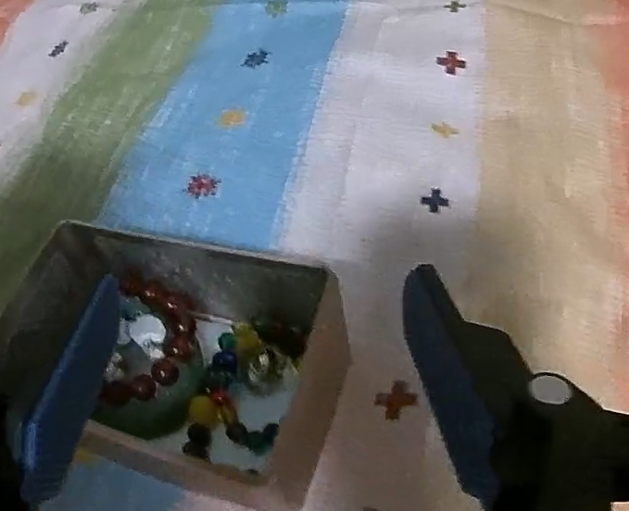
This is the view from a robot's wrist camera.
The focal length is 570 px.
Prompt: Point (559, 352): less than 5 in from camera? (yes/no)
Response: No.

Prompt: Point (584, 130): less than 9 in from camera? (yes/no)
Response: No.

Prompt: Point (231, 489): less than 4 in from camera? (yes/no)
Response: No.

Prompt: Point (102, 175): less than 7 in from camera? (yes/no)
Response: No.

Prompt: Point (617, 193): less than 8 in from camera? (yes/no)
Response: No.

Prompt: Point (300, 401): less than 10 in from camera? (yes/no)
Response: Yes.

